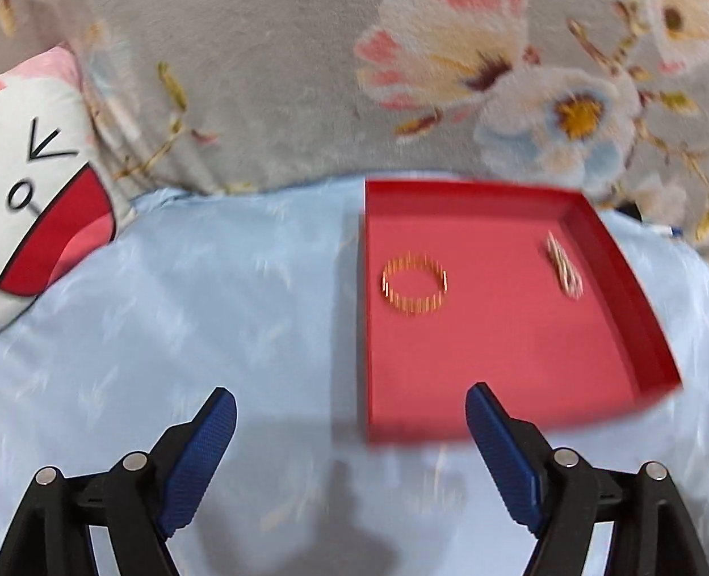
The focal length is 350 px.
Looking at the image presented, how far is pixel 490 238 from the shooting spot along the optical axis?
33.8cm

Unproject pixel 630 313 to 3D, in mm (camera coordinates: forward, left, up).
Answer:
(241, -248, -22)

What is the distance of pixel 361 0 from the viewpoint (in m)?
0.252

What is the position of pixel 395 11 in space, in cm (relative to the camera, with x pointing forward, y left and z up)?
(25.9, -4.1, 26.8)

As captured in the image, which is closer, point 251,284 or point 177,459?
point 177,459

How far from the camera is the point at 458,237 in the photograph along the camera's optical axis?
0.340 m

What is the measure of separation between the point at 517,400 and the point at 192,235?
35.2cm

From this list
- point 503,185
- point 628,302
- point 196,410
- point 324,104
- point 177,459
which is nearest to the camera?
point 177,459

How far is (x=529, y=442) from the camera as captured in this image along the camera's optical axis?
0.076 metres

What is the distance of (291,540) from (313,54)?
413 mm

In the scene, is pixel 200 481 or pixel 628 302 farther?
pixel 628 302

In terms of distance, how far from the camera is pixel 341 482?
0.189 m

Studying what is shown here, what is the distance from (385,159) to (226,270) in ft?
0.759

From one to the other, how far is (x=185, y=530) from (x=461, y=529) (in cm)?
16.5

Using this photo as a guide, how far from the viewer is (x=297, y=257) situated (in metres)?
0.334

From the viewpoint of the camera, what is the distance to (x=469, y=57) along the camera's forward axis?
0.948ft

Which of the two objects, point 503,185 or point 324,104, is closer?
point 503,185

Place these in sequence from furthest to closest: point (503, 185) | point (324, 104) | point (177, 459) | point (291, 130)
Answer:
point (291, 130)
point (324, 104)
point (503, 185)
point (177, 459)

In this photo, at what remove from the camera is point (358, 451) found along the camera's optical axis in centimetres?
20.5

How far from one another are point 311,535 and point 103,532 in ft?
0.460

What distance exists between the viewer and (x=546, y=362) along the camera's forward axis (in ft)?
0.802

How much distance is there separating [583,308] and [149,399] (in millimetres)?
378

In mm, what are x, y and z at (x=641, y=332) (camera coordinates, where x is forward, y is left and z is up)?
(225, -248, -37)
